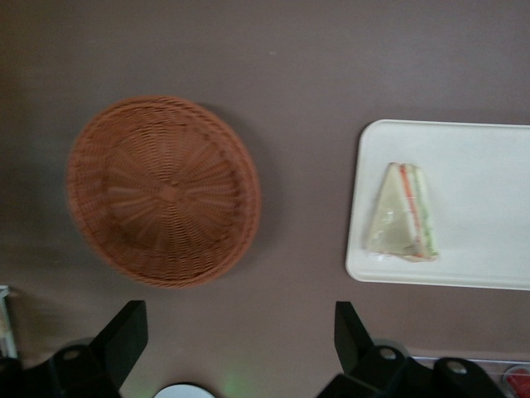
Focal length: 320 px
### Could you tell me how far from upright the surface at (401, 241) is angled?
Approximately 17 degrees.

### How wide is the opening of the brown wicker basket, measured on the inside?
Approximately 275 mm.

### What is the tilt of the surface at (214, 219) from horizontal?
Approximately 1 degree.

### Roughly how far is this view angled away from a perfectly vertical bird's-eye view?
Approximately 16 degrees.

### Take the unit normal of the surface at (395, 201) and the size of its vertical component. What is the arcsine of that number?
Approximately 85 degrees.

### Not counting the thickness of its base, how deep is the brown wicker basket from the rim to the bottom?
Approximately 43 mm.

